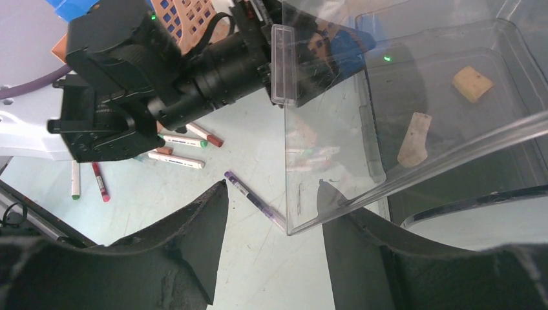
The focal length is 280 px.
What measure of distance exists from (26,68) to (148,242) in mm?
905

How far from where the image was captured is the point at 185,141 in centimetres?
51.6

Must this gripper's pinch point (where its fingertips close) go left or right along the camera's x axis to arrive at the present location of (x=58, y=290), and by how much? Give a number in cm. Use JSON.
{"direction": "left", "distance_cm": 2.8}

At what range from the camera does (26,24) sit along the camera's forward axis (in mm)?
678

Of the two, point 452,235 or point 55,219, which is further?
point 55,219

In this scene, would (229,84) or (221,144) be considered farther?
(221,144)

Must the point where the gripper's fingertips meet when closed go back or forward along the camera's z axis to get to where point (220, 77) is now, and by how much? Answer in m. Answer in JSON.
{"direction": "forward", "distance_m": 0.100}

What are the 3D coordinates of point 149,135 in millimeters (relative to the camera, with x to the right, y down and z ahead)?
(-123, -19, 269)

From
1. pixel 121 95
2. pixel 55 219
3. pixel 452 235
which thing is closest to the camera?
pixel 121 95

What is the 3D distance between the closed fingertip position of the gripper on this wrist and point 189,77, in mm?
154

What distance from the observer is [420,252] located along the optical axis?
0.06 m

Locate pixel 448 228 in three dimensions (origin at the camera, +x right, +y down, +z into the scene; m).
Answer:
(0.215, 0.091, 0.345)

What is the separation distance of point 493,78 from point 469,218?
0.17 meters

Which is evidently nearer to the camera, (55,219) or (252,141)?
(252,141)

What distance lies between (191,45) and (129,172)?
271 millimetres

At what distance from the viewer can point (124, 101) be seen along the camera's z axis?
0.805 feet

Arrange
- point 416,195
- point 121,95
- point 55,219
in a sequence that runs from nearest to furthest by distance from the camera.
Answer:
point 121,95, point 416,195, point 55,219

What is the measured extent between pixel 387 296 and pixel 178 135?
52.1 cm

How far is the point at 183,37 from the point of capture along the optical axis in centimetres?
48.8

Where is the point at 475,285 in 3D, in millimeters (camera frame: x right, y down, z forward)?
(29, 19, 40)

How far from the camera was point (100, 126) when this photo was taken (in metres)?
0.25

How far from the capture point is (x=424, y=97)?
0.978 ft

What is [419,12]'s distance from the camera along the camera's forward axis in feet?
1.02

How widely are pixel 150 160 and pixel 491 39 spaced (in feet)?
1.80

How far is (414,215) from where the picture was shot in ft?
1.20

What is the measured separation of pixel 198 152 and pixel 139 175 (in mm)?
128

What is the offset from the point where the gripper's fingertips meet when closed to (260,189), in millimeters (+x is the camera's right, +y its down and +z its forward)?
(-23, 38, 296)
